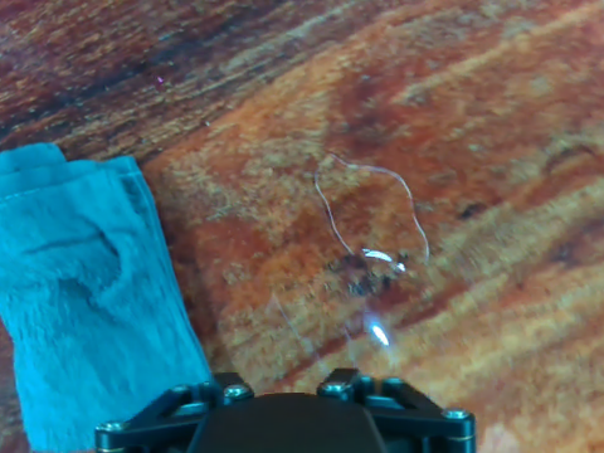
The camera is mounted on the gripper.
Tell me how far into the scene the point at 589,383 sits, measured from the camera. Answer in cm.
41.1 cm
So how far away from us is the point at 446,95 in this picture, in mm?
393 mm
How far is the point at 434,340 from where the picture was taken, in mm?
405 mm
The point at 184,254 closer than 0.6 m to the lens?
Yes
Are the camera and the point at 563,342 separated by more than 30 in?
No
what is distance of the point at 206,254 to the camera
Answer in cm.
39.6 cm
